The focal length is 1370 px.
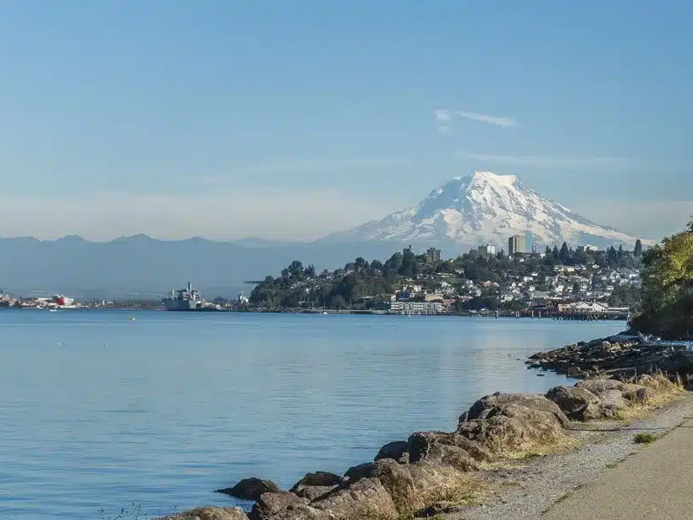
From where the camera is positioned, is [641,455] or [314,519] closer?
[314,519]

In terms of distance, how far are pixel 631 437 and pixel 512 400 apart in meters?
2.61

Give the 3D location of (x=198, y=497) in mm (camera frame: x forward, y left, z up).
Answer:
(20406, 2166, -3505)

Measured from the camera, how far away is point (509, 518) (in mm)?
11868

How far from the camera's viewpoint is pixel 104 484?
74.1 ft

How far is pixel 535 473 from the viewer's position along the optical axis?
49.4ft

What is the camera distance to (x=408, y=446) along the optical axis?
17.1m

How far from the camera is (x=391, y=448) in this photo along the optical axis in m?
19.4

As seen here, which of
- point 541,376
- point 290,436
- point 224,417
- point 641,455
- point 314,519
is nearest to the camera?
point 314,519

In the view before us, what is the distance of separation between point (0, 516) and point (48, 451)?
827 centimetres

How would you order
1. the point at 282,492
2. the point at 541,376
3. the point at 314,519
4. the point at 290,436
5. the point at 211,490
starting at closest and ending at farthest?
the point at 314,519 < the point at 282,492 < the point at 211,490 < the point at 290,436 < the point at 541,376

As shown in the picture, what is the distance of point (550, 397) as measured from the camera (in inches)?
908

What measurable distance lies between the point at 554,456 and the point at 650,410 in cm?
682

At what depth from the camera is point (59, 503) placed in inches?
811

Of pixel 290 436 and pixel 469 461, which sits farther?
pixel 290 436

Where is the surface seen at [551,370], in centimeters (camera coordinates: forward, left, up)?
(6135, -925, -500)

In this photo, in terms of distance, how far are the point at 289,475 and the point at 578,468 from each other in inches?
347

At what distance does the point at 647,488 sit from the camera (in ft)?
43.3

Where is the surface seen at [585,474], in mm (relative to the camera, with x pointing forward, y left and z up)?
(14556, -2562, -2308)

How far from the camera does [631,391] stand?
24284mm

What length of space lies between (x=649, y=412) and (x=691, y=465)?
25.4 feet

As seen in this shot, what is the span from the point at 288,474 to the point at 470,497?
404 inches

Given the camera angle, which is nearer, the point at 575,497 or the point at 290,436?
the point at 575,497
